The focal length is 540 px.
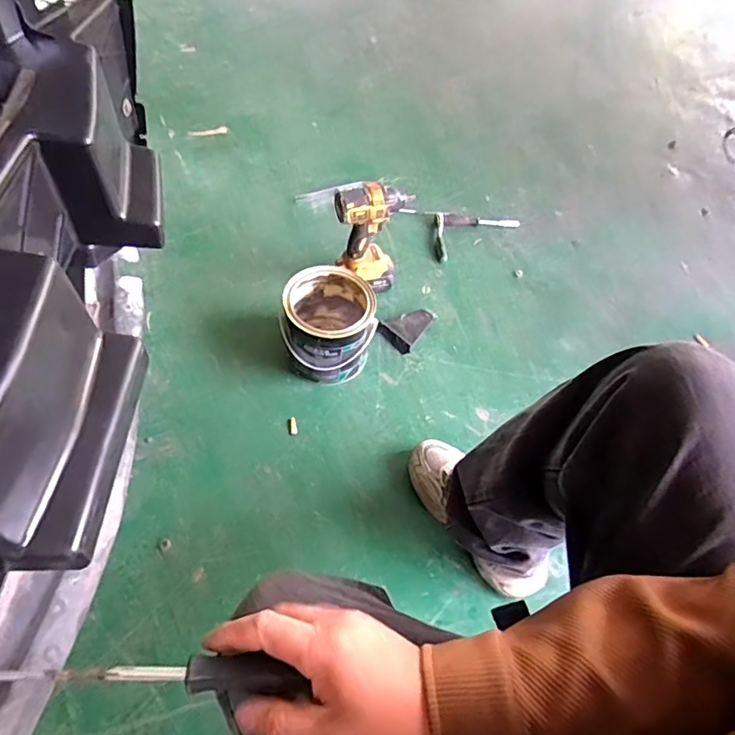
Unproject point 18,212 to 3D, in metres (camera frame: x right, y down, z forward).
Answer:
(-0.311, -0.138, 0.483)

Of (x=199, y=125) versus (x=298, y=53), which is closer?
(x=199, y=125)

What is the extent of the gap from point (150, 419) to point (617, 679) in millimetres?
821

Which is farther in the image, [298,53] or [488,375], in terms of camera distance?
[298,53]

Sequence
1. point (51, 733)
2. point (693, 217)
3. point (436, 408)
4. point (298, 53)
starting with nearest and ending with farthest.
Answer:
point (51, 733) → point (436, 408) → point (693, 217) → point (298, 53)

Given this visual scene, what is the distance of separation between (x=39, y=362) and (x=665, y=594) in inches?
19.53

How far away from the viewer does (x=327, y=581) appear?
0.579m

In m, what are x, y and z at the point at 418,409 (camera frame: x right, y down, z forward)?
(0.095, 0.078, 1.008)

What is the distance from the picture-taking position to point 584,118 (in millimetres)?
1549

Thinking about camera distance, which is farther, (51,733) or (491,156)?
(491,156)

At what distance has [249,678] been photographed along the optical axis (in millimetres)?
349

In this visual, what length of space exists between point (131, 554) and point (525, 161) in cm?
126.9

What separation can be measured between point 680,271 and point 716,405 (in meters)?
1.015

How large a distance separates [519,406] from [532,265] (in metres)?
0.394

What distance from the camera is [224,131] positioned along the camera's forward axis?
1395 mm

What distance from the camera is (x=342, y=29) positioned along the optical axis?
5.819 feet

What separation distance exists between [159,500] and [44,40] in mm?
631

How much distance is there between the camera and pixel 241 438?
0.940 metres

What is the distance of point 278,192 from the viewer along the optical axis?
1.318 metres

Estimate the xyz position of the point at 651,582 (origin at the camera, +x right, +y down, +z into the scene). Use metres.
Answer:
(0.195, 0.148, 0.373)

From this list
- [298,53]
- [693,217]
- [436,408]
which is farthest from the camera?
[298,53]

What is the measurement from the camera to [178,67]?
152.3cm

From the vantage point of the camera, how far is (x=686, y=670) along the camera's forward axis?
0.317m
